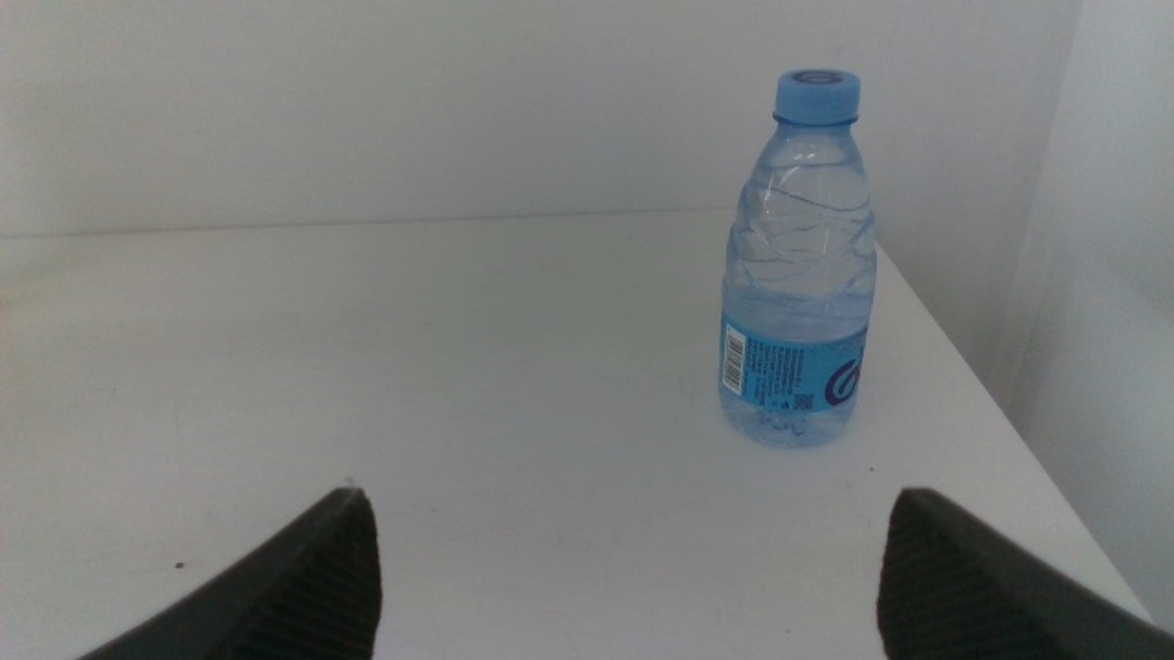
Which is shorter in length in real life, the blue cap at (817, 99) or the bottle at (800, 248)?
the blue cap
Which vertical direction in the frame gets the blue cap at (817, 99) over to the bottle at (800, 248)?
down
